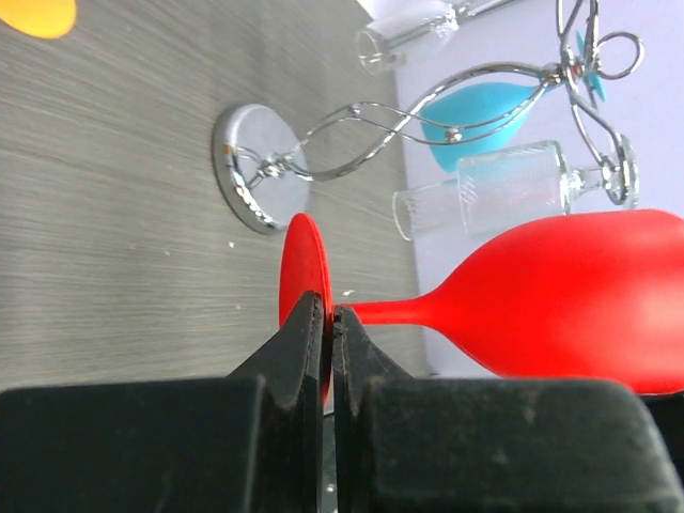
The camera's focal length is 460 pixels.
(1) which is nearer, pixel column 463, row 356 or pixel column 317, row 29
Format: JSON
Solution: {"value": "pixel column 317, row 29"}
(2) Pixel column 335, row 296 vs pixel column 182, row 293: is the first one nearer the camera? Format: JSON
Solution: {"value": false}
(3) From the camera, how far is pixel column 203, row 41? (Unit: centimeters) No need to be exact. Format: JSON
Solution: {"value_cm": 47}
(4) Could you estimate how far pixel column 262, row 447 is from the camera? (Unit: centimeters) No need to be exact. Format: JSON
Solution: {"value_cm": 4}
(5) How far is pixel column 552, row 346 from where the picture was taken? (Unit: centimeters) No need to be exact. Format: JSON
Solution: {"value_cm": 17}
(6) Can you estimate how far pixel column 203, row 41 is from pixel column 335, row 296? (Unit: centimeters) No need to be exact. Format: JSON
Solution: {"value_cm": 34}
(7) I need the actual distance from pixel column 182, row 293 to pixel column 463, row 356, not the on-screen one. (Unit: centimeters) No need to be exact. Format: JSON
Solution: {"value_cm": 64}
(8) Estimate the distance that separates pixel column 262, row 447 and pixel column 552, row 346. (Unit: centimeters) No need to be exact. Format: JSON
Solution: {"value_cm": 16}
